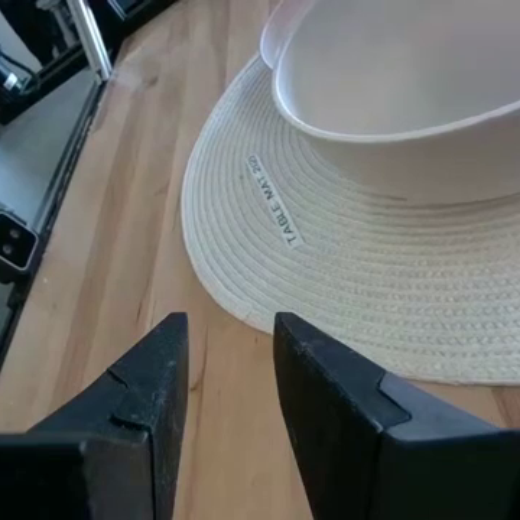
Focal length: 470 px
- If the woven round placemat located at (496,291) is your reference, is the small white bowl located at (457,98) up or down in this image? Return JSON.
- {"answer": "up"}
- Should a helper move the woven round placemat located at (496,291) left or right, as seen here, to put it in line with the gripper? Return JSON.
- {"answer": "left"}
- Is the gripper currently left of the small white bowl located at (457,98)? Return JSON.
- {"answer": true}
